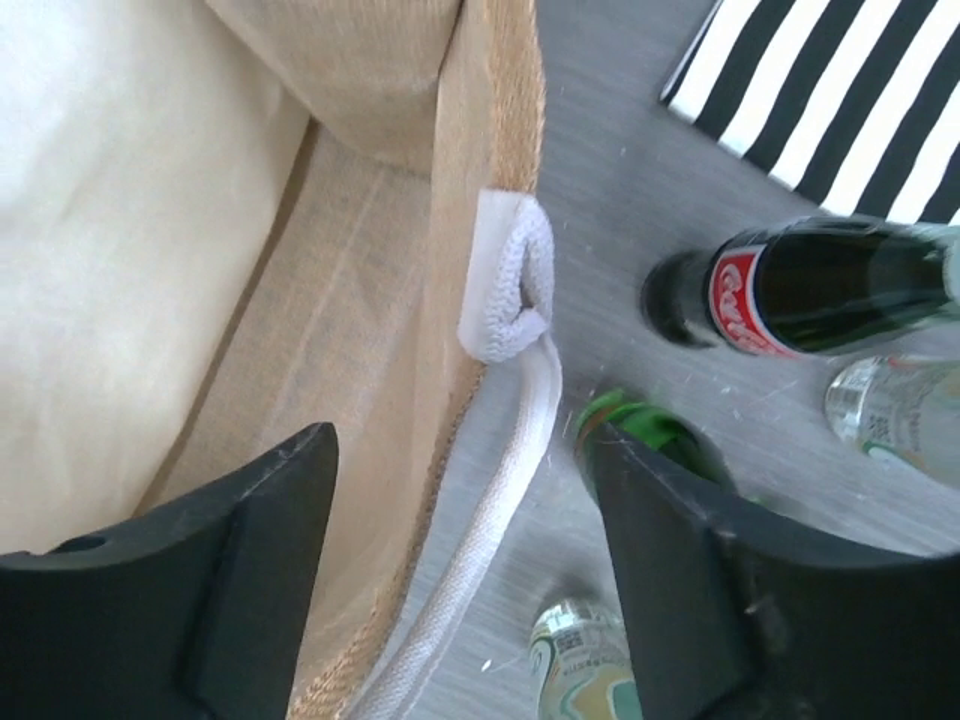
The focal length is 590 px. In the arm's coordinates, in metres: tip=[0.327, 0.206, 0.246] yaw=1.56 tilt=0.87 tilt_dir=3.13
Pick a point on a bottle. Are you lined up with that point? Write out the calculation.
Bottle: pixel (825, 285)
Going straight down, the gripper lands at: (467, 393)
Error right in the picture ≈ 0.123 m
Error up in the picture ≈ 0.045 m
Picture right, in the arm's axes = (cos(yaw), sin(yaw)) = (cos(1.56), sin(1.56)) = (0.011, 1.000)
Picture up, in the arm's axes = (-sin(yaw), cos(yaw)) = (-1.000, 0.011)
Move = error right * picture right + error up * picture up = 0.123 * (0.011, 1.000) + 0.045 * (-1.000, 0.011) = (-0.044, 0.123) m
New position = tip + move = (0.327, 0.206) + (-0.044, 0.123) = (0.283, 0.329) m
Distance to move = sqrt((-0.044)^2 + 0.123^2) = 0.131 m
Lined up (within 0.02 m)? 0.131 >= 0.02, so no
